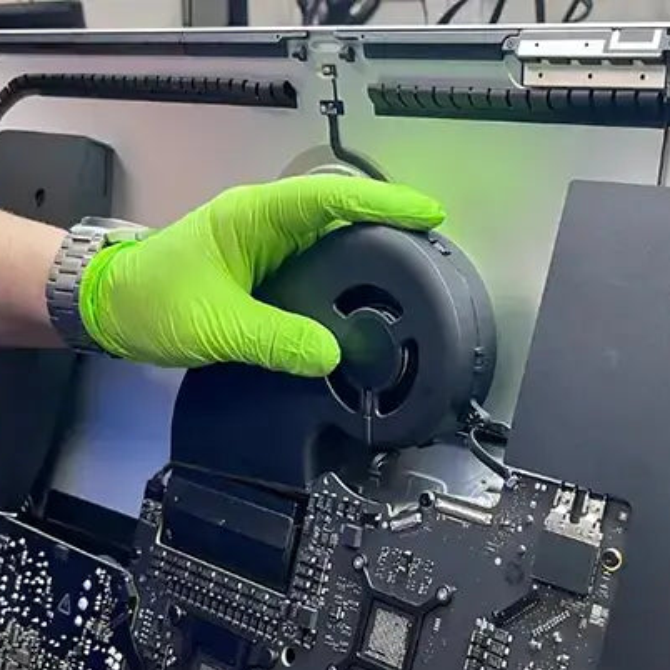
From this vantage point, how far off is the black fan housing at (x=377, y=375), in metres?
0.878 m
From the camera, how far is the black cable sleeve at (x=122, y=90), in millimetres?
1042 mm
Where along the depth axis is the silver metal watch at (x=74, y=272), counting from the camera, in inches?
37.5 in
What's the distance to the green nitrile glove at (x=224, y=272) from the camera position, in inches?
35.6 in
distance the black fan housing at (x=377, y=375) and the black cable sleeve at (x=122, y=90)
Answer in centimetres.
29.6 cm
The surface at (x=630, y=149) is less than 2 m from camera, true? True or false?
true
